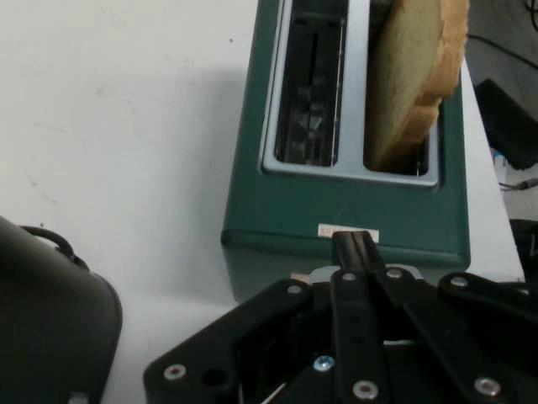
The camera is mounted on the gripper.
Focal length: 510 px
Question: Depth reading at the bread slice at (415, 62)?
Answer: 277 mm, roughly.

